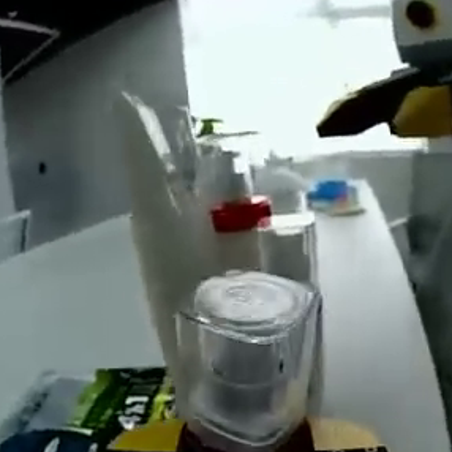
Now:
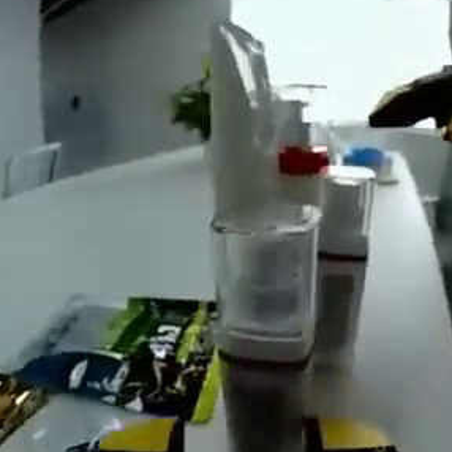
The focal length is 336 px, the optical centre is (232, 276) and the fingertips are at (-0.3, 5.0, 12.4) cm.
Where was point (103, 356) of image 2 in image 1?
[74, 432]
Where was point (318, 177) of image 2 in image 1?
[256, 231]
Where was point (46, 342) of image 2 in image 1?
[19, 420]
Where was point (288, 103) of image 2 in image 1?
[218, 156]
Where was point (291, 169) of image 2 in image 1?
[227, 227]
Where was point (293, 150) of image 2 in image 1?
[229, 205]
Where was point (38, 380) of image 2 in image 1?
out of view
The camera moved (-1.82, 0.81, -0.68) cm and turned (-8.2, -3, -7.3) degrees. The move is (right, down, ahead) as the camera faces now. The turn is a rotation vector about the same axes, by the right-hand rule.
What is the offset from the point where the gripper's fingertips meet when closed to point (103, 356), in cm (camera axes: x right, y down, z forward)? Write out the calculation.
Same point in image 1: (74, 432)
Lens distortion: too large to triangulate
Depth by eye ≈ 21.6 cm
Right of the camera ≈ -8.9 cm
Down from the camera ≈ 5.5 cm
Offset = (right, down, depth) - fingertips = (-8.9, 5.5, 21.6) - (-0.3, 5.0, 12.4) = (-8.6, 0.5, 9.2) cm
Would closing now pinch that exact spot? no
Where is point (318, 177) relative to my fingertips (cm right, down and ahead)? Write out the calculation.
Same point in image 1: (256, 231)
Lens distortion: too large to triangulate
Depth by eye ≈ 16.0 cm
Right of the camera ≈ 4.3 cm
Down from the camera ≈ -5.0 cm
Offset = (right, down, depth) - fingertips = (4.3, -5.0, 16.0) - (-0.3, 5.0, 12.4) = (4.6, -10.0, 3.6) cm
Would closing now pinch that exact spot? no
